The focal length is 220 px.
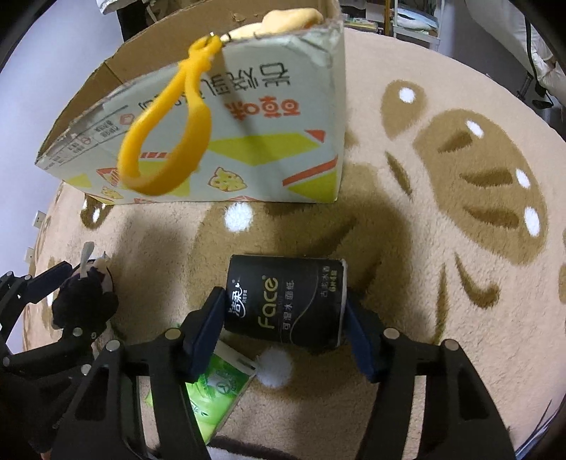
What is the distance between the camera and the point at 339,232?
0.117 m

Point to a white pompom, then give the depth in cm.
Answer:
(273, 368), 10.1 cm

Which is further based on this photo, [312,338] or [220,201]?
[220,201]

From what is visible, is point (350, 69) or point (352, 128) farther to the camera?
point (350, 69)

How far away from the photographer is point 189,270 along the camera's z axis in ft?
0.426

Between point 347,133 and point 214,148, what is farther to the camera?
point 347,133

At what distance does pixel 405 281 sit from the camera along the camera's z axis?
0.101 metres

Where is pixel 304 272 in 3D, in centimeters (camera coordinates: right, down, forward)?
(1.0, 1.7, 9.8)

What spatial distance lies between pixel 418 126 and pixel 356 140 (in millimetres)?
56

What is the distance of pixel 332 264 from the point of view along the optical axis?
9.7 cm

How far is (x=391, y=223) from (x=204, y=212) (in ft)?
0.385

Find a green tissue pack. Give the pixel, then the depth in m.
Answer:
(215, 386), 0.081 m

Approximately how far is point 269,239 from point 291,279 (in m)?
0.034

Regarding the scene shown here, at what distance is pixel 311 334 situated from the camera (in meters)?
0.091

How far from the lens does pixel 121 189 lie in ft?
0.426

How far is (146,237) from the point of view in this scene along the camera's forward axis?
5.77 inches

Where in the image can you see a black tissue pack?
(283, 297)

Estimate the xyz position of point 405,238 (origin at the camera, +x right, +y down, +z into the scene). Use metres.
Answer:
(0.068, 0.002, 0.107)

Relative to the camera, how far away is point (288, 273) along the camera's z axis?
0.099 meters

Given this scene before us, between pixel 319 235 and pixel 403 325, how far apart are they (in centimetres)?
6.8
